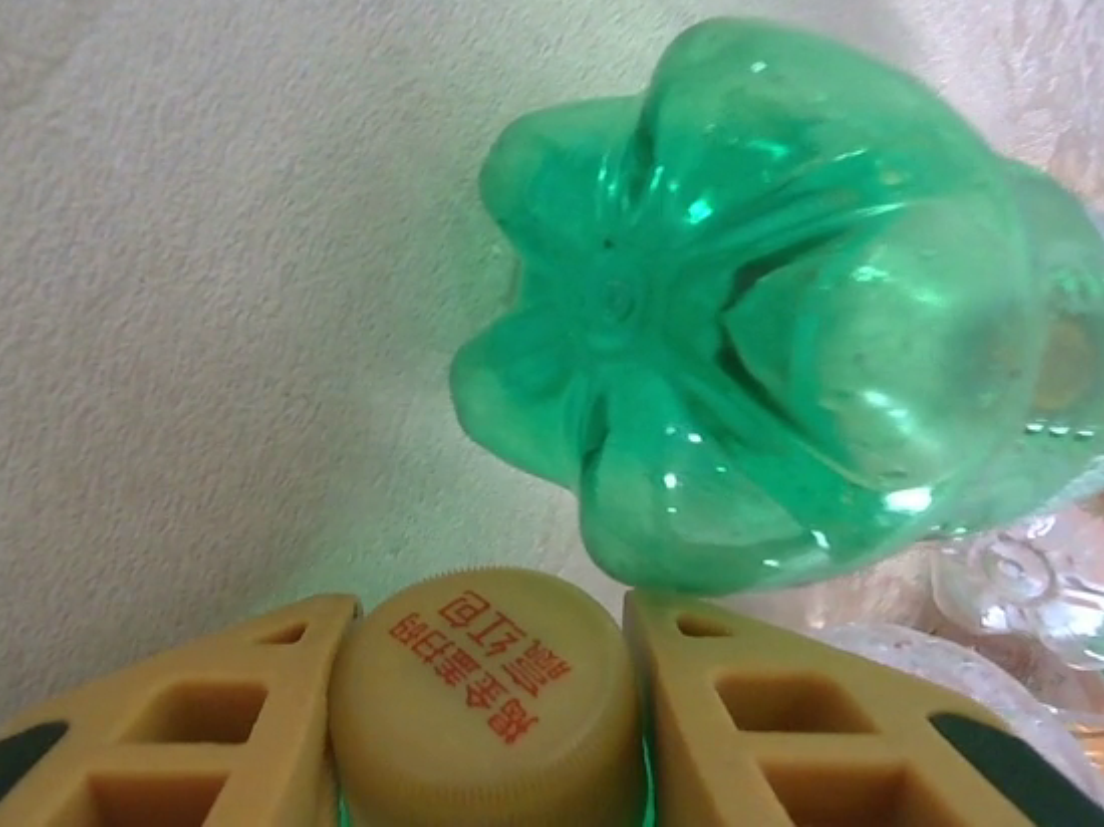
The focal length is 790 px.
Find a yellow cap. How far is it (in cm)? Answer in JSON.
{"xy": [486, 703], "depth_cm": 6.9}
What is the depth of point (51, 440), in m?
0.079
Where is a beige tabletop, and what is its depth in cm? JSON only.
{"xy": [149, 165], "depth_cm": 7.8}
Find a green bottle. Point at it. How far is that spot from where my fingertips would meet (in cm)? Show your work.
Where the fingertips would meet: at (488, 625), depth ≈ 9.4 cm
Green bottle: at (781, 306), depth ≈ 6.6 cm
Forward = object depth - fingertip depth = 6.6 - 9.4 = -2.8 cm
Right of the fingertips ≈ 2.5 cm
Down from the fingertips ≈ -3.7 cm
Straight-line distance = √(forward² + right² + down²) = √((-2.8)² + 2.5² + (-3.7)²) = 5.3 cm
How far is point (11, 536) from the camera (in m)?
0.079
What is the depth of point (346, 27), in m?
0.088
